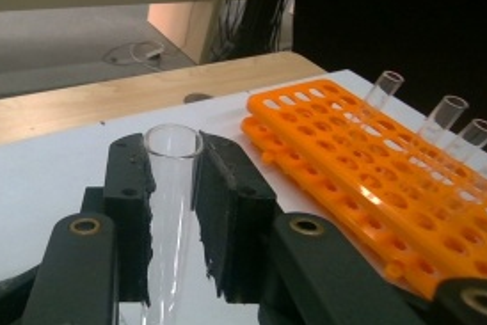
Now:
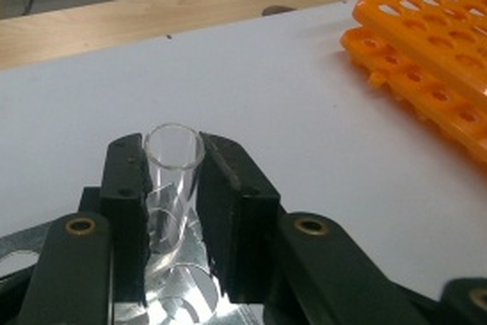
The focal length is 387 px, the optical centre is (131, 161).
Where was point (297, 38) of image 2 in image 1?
[209, 122]
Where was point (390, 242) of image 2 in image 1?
hidden
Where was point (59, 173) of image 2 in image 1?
[4, 243]
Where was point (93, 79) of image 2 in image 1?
[36, 160]
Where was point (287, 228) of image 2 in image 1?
on the gripper
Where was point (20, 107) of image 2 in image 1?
out of view
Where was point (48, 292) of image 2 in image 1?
on the gripper
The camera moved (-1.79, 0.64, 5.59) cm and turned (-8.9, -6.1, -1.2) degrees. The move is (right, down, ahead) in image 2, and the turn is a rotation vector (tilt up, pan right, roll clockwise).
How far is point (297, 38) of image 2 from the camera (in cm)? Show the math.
In image 1: (209, 122)
Lens distortion: small
With the camera's turn undone = (209, 122) rotated by (8.9, 6.1, 1.2) degrees = (257, 60)
Disparity in x = 257 - 297 = -40 px
Pixels from centre = 257 - 131 = 126 px
Depth = (focal length × move right - pixels from centre × move ahead) / disparity = (387 × (-1.79) - 126 × 5.59) / (-40) = (-692.73 - 704.34) / (-40) = -1397.07 / (-40) = 34.9 cm
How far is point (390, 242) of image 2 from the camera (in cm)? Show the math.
In image 1: hidden, so can't triangulate
Depth ≈ 21.9 cm
